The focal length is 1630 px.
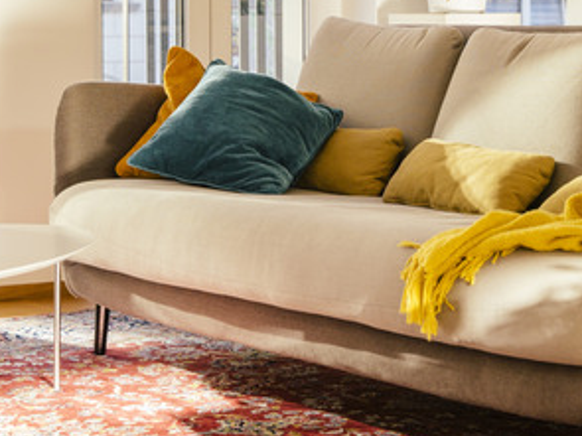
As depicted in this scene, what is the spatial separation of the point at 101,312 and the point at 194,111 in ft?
1.87

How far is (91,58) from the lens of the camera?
18.2 ft

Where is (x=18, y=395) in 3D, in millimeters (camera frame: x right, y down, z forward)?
(-615, 401, 3722)

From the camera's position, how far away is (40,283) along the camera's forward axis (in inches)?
220

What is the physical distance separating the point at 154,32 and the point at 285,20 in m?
0.55

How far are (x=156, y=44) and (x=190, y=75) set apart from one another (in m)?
1.47

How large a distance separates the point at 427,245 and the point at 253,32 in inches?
128

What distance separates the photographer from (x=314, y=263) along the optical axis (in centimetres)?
322

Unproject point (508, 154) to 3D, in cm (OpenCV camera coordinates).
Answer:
(48, -14, 355)

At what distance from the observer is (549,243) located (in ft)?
9.01

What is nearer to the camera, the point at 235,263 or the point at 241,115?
the point at 235,263

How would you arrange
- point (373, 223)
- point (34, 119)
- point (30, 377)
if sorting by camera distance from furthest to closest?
point (34, 119) → point (30, 377) → point (373, 223)

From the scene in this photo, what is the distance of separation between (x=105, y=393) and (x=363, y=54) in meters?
1.22

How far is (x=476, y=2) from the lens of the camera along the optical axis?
5762 millimetres

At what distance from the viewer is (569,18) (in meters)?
6.56

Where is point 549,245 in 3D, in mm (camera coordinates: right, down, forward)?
(438, 47, 2743)

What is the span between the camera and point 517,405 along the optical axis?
2810mm

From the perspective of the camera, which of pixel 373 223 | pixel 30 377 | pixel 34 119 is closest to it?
pixel 373 223

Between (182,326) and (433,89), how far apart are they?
0.90 metres

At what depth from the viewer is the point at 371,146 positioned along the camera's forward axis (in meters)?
4.07

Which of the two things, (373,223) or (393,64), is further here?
(393,64)

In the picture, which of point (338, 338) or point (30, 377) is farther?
point (30, 377)

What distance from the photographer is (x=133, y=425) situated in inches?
134
